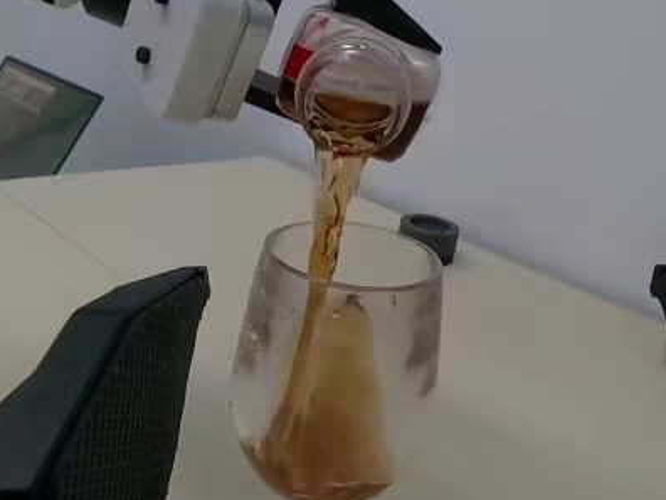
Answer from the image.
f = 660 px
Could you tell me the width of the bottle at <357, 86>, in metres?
Maybe 0.057m.
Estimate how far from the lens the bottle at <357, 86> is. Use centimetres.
It's about 23.1cm away.
